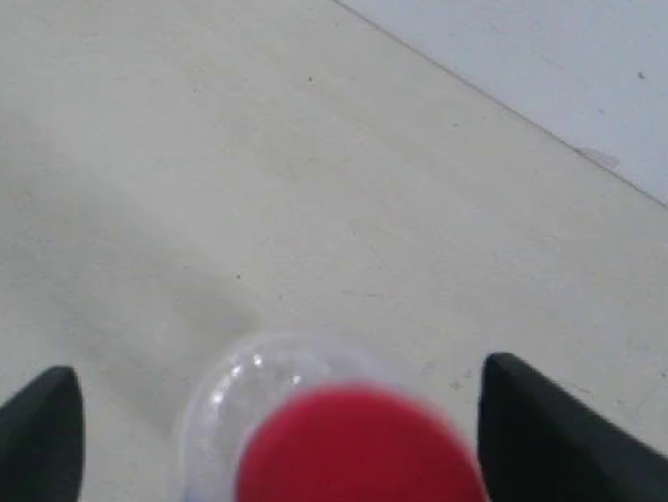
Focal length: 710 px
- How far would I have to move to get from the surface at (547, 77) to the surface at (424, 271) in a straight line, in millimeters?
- Going straight from the surface at (547, 77) to the surface at (424, 271) covers 111 mm.
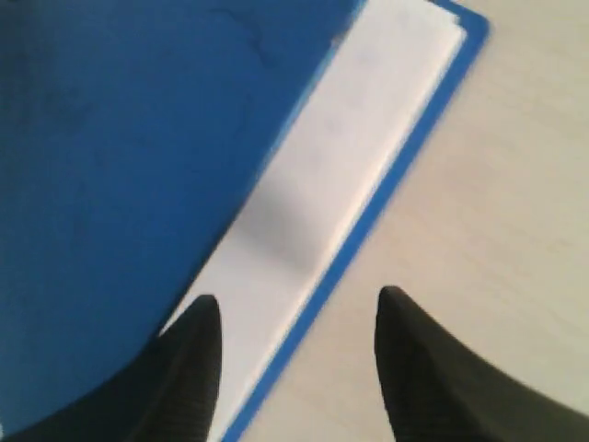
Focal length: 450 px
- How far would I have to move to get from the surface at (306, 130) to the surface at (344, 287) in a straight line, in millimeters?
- Going straight from the surface at (306, 130) to the surface at (344, 287) covers 55 mm.
